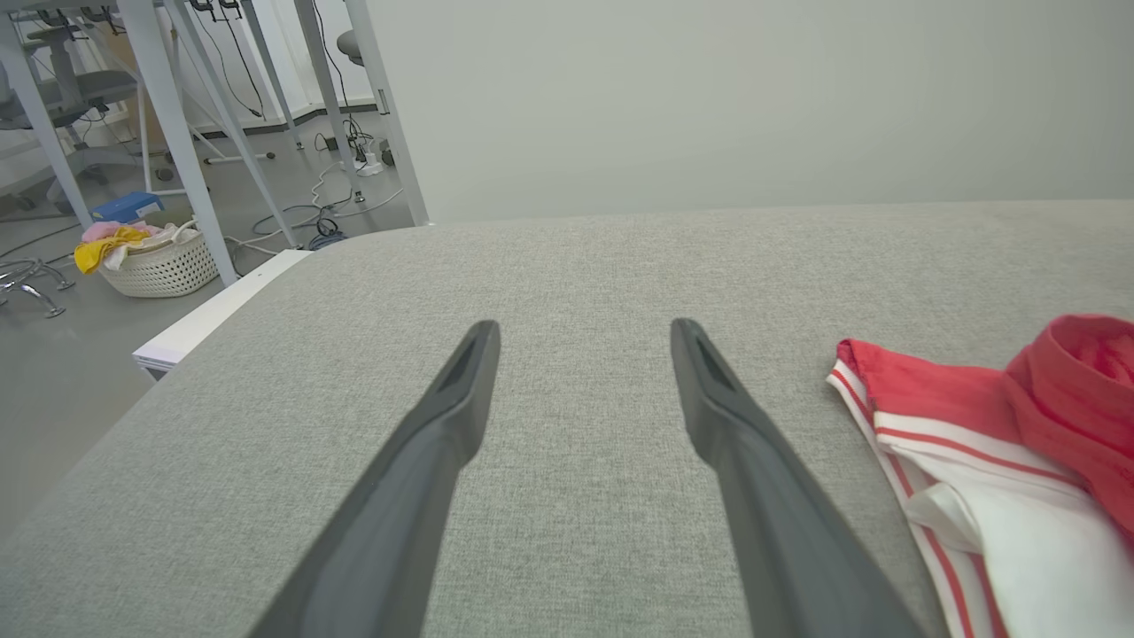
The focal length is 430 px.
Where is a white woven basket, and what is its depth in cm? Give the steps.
Location: (166, 268)
Endpoints: (148, 248), (171, 296)
Apparent span = sqrt((171 - 148)^2 + (296 - 248)^2) = 53 px
True span: about 13.4 cm
Distance from the camera = focal length * true span / apparent span = 430 * 13.4 / 53 = 108.7 cm
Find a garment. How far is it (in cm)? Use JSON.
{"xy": [1025, 552], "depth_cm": 13.5}
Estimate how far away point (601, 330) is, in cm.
28.0
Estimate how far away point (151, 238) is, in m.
1.05
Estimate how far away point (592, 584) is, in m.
0.17
